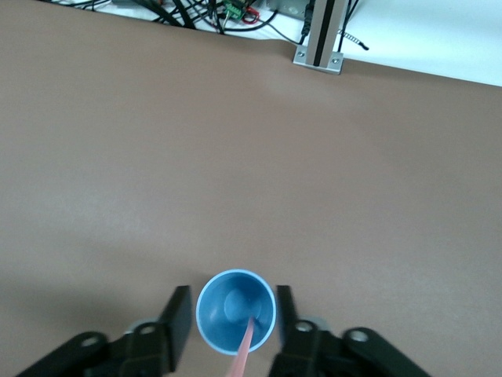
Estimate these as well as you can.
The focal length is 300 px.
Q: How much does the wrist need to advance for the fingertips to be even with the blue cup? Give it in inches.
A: 7.8 inches
